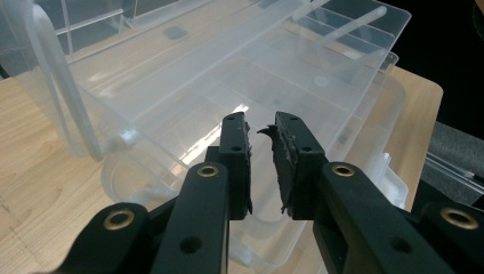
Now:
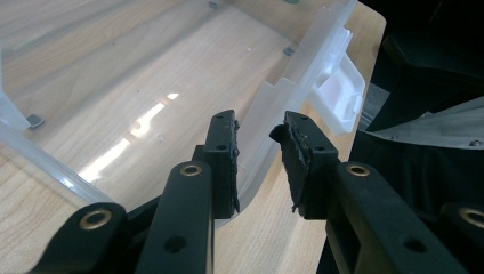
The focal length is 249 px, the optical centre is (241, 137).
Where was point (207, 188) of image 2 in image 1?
on the gripper
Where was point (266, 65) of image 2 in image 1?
hidden
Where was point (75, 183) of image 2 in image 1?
hidden
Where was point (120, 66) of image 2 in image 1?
hidden
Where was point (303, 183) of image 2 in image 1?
on the gripper
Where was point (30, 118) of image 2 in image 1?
hidden
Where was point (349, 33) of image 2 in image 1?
[388, 157]
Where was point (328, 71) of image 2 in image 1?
hidden
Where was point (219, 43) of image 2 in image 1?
hidden
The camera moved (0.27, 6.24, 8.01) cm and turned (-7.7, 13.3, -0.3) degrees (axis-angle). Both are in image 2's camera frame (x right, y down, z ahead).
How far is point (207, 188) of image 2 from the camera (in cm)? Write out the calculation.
Match in image 1: it moves with the camera, so can't triangulate
Depth ≈ 6.7 cm
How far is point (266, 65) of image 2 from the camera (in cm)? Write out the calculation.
Match in image 1: hidden, so can't triangulate
Depth ≈ 29.6 cm
